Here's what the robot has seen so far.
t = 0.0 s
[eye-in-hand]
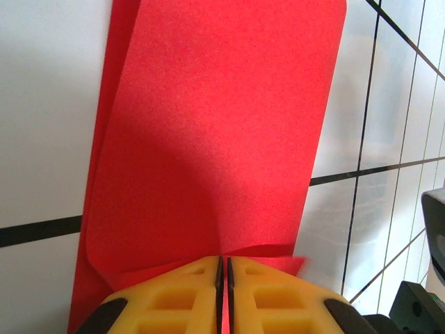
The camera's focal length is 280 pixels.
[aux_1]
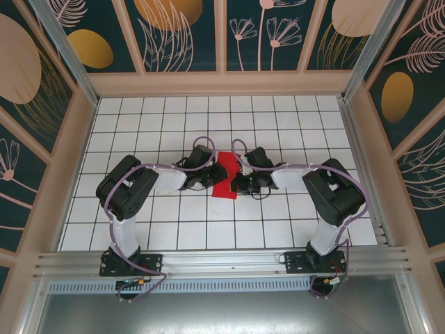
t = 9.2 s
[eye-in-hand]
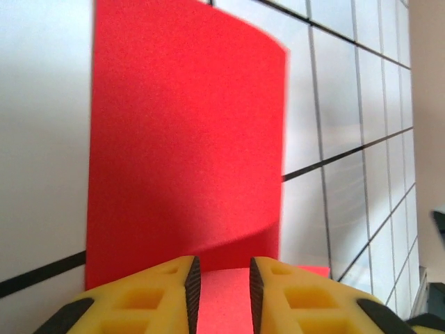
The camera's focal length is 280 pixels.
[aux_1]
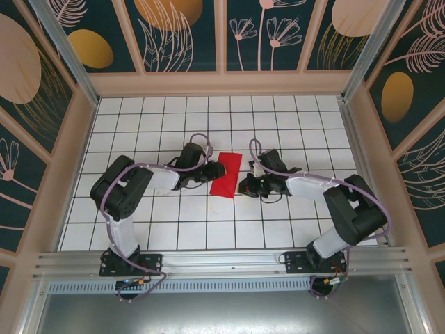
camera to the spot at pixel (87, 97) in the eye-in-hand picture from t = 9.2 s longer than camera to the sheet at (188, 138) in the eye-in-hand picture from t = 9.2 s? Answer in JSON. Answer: {"result": false}
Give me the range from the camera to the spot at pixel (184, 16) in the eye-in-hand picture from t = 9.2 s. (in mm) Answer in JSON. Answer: {"result_mm": 109}
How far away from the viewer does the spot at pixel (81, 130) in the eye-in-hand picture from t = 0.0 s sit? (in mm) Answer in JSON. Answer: {"result_mm": 61}
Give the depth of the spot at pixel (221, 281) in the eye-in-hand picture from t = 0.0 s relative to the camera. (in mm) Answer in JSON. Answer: {"result_mm": 77}
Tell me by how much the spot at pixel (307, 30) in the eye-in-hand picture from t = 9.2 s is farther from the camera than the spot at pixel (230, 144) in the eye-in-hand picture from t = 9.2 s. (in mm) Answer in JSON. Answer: {"result_mm": 60}
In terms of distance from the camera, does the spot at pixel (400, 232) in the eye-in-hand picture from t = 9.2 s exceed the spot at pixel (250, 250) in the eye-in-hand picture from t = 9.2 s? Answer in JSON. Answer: {"result": true}
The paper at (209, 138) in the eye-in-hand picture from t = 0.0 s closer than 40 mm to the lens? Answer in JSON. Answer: {"result": false}
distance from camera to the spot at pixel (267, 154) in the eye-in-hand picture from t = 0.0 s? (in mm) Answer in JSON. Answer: {"result_mm": 104}
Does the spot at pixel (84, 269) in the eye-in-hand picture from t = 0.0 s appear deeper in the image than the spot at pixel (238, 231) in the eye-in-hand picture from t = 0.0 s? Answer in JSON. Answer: {"result": false}
